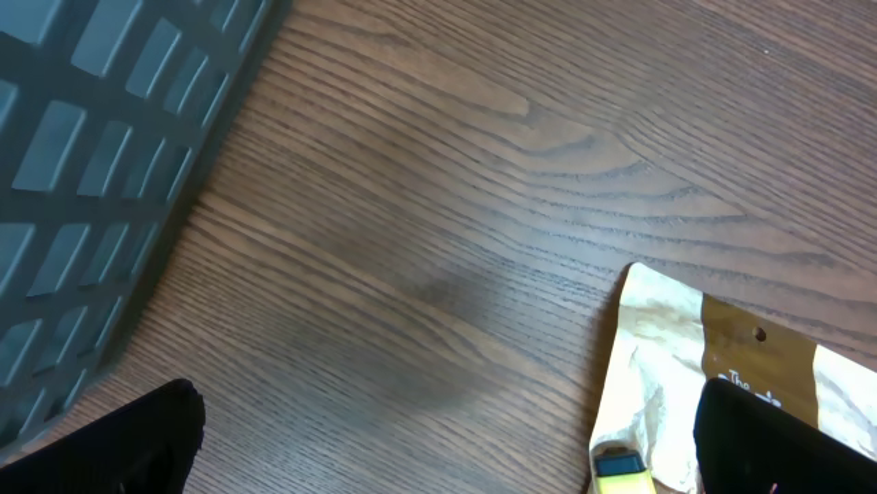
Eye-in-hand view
fingertips to the yellow highlighter at (622, 472) (millimetres): 161
